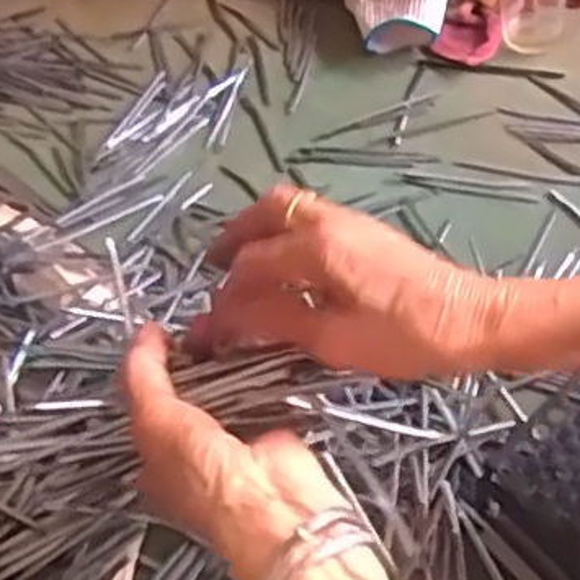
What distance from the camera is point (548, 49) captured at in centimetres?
73.9

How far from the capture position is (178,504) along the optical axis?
1.370 feet

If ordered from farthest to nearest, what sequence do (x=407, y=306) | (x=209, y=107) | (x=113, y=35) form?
(x=113, y=35) > (x=209, y=107) > (x=407, y=306)

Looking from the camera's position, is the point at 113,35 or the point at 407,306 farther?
the point at 113,35

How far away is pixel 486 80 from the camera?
0.738 metres

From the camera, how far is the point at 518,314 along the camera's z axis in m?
0.387

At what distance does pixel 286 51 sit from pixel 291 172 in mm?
150

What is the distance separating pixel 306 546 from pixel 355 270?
0.363 feet

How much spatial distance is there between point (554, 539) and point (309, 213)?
0.637ft

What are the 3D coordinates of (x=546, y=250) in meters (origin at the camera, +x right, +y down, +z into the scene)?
(0.174, -0.026, 0.619)

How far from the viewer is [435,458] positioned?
1.753ft

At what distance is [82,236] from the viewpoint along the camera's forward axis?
2.330 ft

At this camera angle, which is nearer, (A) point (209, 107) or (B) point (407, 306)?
(B) point (407, 306)

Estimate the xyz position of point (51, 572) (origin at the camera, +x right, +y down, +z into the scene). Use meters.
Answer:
(-0.121, 0.145, 0.534)

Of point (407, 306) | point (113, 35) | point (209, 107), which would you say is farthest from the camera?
point (113, 35)

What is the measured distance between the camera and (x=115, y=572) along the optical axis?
54.0 centimetres

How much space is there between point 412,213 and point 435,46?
19.0 cm

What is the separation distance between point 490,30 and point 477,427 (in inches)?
14.91

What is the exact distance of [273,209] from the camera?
0.460m

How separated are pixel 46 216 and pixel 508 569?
442 mm

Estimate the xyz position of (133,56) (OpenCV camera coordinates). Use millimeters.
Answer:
(-141, -212, 850)

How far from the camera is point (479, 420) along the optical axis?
548 mm
